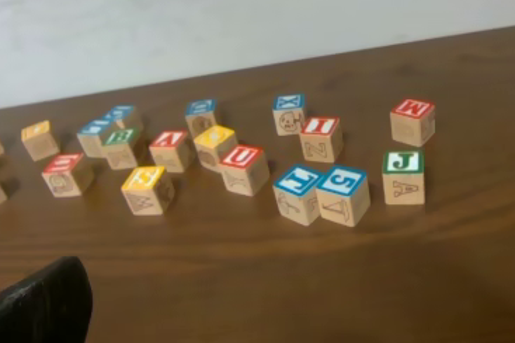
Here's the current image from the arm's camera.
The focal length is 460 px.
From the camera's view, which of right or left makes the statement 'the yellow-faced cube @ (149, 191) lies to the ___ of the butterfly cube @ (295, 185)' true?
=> left
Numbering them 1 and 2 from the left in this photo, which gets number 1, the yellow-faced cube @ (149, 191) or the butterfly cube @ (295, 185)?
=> the yellow-faced cube
